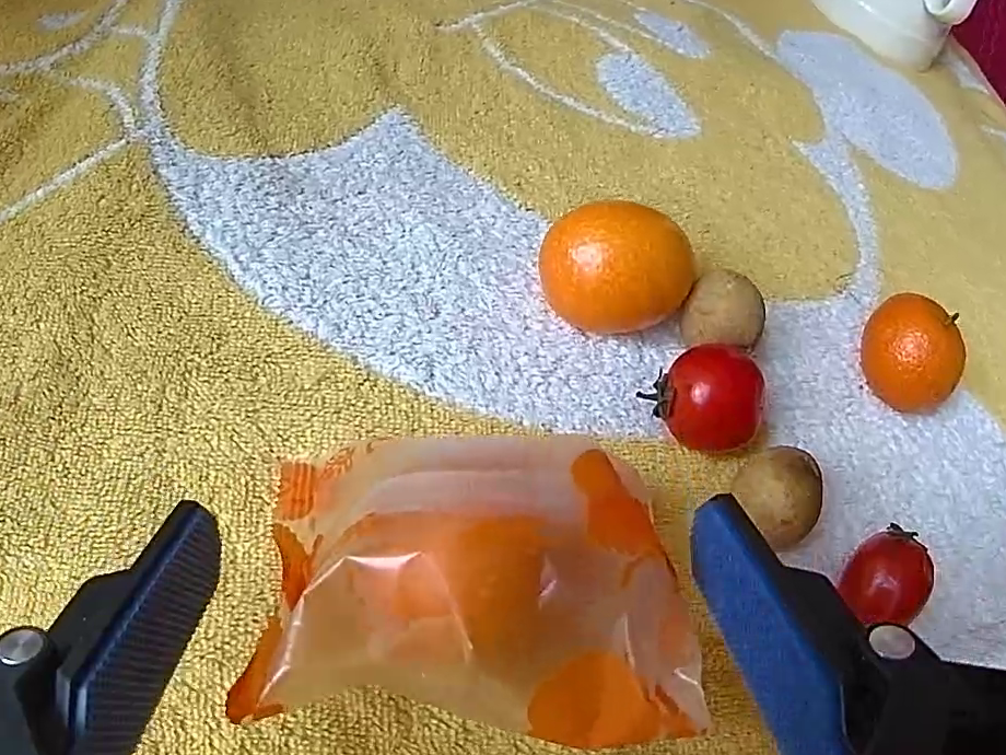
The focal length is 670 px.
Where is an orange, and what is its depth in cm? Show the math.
Position in the image: (616, 264)
Opposite edges: (617, 200), (617, 333)
Size in pixels = 333 - 200 = 133 px
Actual size ≈ 3.6 cm
Depth = focal length · actual size / size in pixels = 670 · 3.6 / 133 = 18.1 cm
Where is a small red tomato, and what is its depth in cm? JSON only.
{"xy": [889, 575], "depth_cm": 13.7}
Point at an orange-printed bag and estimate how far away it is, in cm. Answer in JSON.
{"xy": [489, 580], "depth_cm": 9.2}
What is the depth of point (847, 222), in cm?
25.4
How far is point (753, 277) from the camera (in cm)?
22.1
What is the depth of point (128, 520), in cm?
13.5
